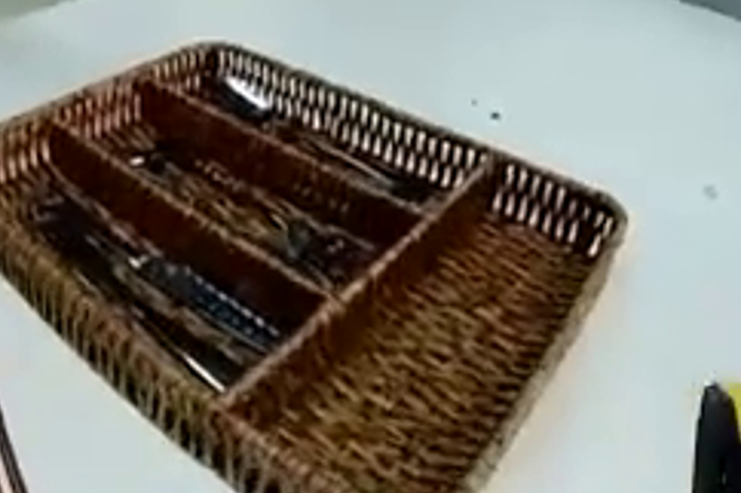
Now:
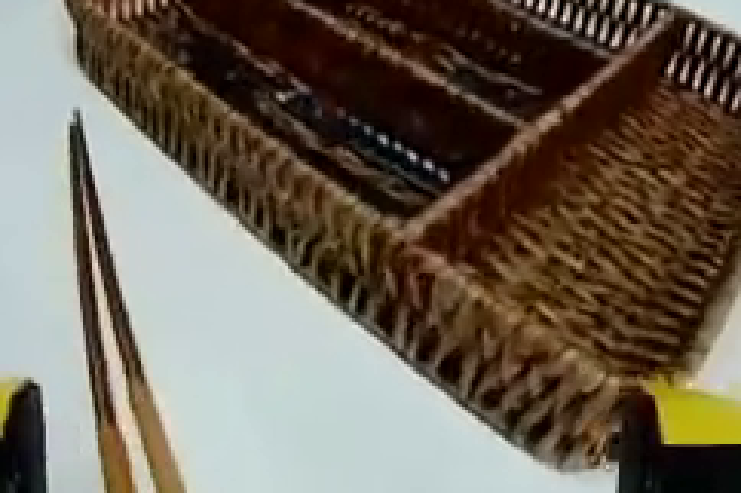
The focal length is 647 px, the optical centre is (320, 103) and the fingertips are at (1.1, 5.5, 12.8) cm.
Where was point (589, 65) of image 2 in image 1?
[403, 223]
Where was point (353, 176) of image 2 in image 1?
[195, 337]
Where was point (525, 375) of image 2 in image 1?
out of view
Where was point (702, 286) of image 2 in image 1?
[502, 413]
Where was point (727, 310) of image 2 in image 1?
[514, 433]
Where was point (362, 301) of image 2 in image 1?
[199, 447]
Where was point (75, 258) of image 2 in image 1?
out of view
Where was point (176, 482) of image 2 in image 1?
out of view
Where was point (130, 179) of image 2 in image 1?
[10, 337]
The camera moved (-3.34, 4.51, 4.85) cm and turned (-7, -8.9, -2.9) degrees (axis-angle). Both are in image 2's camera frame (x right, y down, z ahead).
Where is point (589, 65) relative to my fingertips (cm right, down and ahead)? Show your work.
In image 1: (403, 223)
Lens distortion: too large to triangulate
Estimated depth ≈ 30.1 cm
Right of the camera ≈ 13.4 cm
Down from the camera ≈ -1.9 cm
Offset = (right, down, depth) - fingertips = (13.4, -1.9, 30.1) - (1.1, 5.5, 12.8) = (12.3, -7.4, 17.3) cm
Is that point where the fingertips would close? no
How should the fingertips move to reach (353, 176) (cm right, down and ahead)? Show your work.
In image 1: (195, 337)
Lens distortion: too large to triangulate
Estimated depth ≈ 28.2 cm
Right of the camera = (x - centre x) × depth / focal length = (353 - 320) × 28.2 / 647 = 1.4 cm
Down from the camera = (y - centre y) × depth / focal length = (176 - 103) × 28.2 / 647 = 3.2 cm
Offset = (right, down, depth) - fingertips = (1.4, 3.2, 28.2) - (1.1, 5.5, 12.8) = (0.3, -2.3, 15.4) cm
Is that point where the fingertips would close? no
